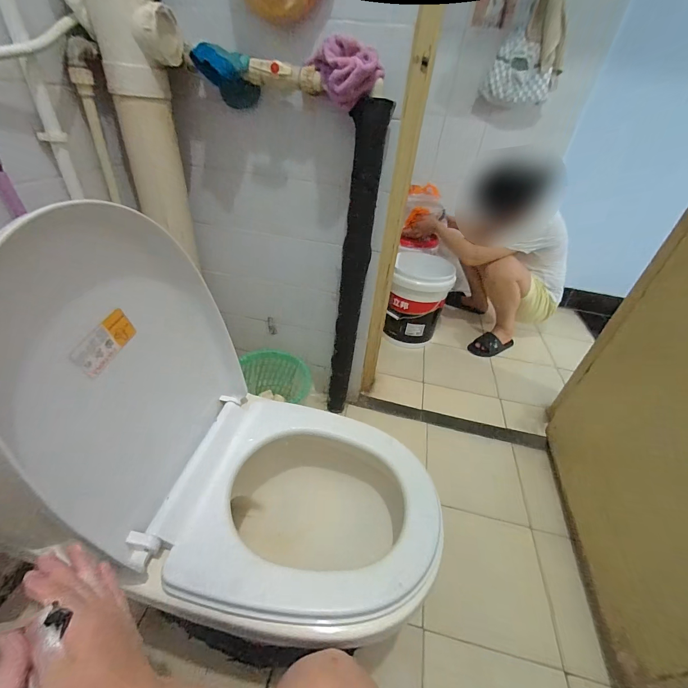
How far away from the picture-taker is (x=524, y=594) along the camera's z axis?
82.2 centimetres

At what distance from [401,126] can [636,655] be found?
1167 millimetres

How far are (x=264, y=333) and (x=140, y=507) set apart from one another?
0.741 meters

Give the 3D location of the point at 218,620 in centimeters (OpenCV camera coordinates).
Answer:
(-16.4, 36.2, 42.7)

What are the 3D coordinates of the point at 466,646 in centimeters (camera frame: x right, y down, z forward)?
(26.9, 66.3, 71.7)

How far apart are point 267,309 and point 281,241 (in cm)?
24.2

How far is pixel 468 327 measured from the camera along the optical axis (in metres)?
1.666

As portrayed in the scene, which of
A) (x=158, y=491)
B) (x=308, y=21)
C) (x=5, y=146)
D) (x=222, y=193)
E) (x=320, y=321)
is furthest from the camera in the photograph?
(x=320, y=321)

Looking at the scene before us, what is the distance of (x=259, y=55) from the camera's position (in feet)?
2.122

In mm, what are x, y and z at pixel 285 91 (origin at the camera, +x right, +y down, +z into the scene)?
(-125, -543, 701)

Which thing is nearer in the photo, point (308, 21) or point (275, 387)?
point (308, 21)

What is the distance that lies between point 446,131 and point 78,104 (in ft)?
5.059

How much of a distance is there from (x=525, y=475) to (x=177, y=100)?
4.724 ft

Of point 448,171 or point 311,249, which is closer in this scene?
point 311,249

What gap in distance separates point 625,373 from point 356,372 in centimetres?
75.6

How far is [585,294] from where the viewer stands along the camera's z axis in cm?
198.2

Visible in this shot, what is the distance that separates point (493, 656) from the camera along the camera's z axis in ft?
2.318

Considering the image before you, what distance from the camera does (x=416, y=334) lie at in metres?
1.486

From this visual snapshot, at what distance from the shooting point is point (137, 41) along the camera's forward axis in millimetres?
602

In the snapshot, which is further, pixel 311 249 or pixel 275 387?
pixel 275 387

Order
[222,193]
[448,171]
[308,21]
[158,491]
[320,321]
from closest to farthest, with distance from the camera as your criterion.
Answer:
[158,491], [308,21], [222,193], [320,321], [448,171]

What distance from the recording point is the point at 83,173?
67.4 centimetres

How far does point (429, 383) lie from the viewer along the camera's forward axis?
4.369ft
